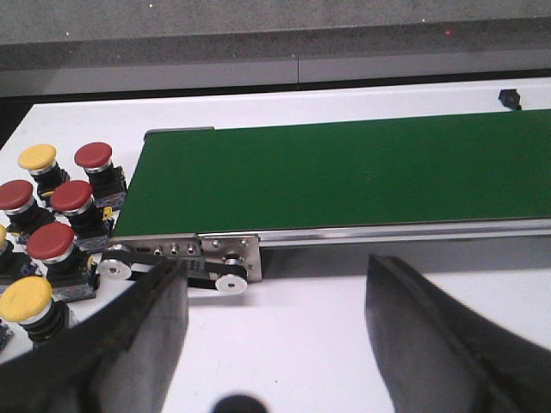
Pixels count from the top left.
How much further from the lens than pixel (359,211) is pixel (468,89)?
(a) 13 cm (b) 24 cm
b
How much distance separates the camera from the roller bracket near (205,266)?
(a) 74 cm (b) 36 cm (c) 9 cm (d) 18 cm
b
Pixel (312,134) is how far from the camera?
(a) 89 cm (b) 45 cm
b
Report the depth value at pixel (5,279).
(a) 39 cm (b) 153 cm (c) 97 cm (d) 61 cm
a
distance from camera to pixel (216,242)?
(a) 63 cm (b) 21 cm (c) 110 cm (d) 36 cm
d
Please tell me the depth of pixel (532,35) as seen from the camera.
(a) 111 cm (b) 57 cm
b
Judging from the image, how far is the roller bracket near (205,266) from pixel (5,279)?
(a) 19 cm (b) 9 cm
a
